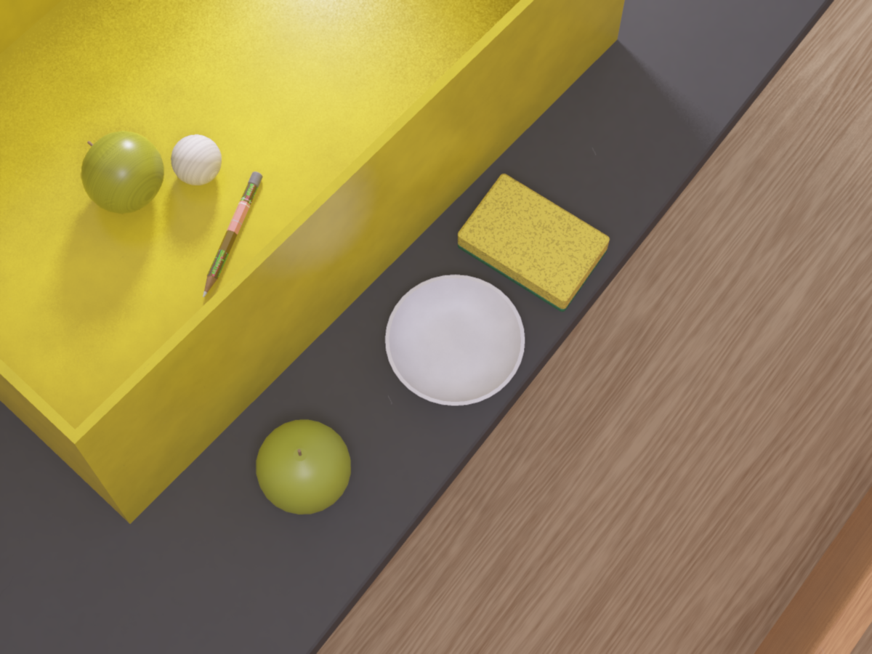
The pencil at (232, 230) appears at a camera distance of one hundred forty-four centimetres.
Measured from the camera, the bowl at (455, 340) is one hundred forty-one centimetres away.
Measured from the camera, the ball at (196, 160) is one hundred forty-three centimetres away.
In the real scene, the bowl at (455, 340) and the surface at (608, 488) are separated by seventy-nine centimetres, point to point.
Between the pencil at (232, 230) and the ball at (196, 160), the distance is seven centimetres.
